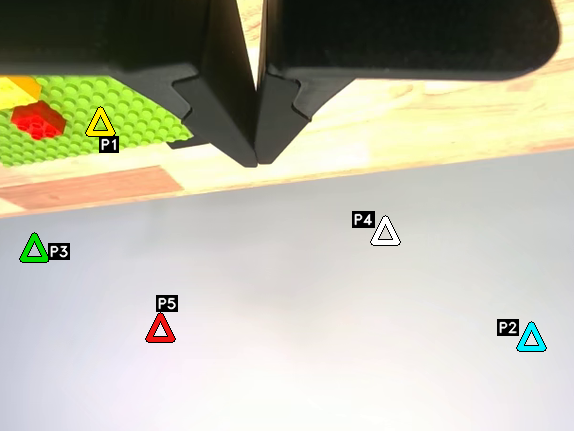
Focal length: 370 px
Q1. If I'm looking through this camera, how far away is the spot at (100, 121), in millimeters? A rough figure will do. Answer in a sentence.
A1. From the viewpoint of this photo, the spot at (100, 121) is 396 mm away.

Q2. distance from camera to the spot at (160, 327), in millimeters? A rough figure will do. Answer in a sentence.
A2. The spot at (160, 327) is at a depth of 1040 mm.

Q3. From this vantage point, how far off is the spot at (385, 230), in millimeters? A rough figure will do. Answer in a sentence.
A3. The z-distance from the camera to the spot at (385, 230) is 986 mm.

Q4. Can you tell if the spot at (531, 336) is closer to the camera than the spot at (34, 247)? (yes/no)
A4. yes

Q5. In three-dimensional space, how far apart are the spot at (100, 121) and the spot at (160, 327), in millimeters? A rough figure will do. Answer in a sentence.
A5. The segment joining the spot at (100, 121) and the spot at (160, 327) has a length of 780 mm.

